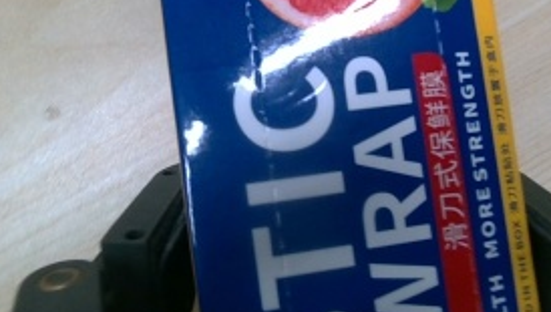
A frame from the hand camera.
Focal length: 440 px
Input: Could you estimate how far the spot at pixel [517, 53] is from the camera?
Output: Roughly 12.7 centimetres from the viewpoint.
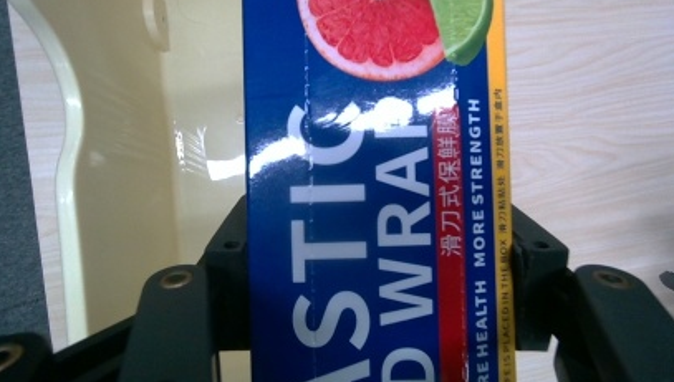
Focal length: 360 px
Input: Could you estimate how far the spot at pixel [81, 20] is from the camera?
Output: Roughly 21.7 centimetres from the viewpoint.
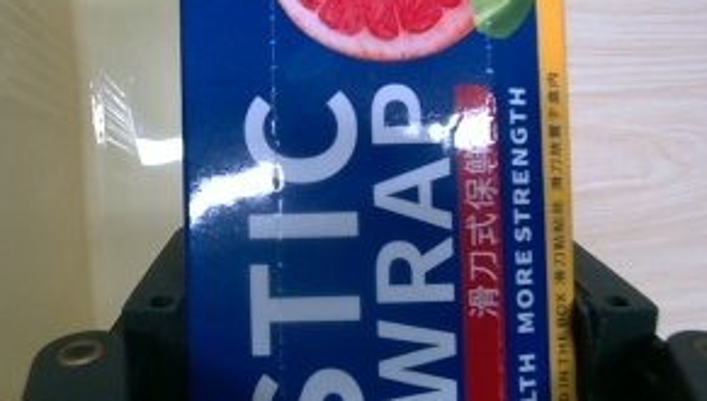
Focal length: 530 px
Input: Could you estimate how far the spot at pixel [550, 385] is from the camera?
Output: Roughly 7.3 centimetres from the viewpoint.
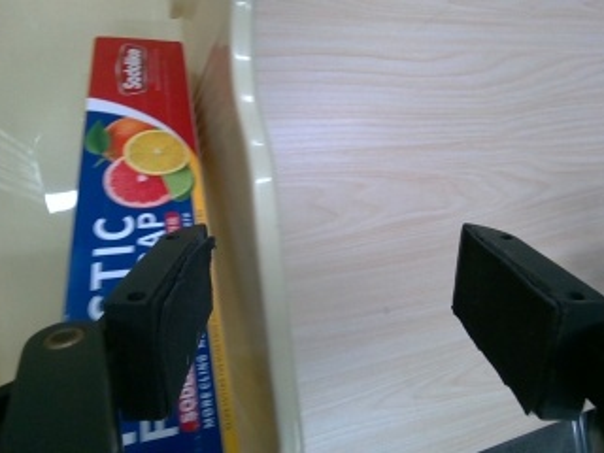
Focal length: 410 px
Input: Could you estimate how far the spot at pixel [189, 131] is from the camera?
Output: Roughly 20.0 centimetres from the viewpoint.
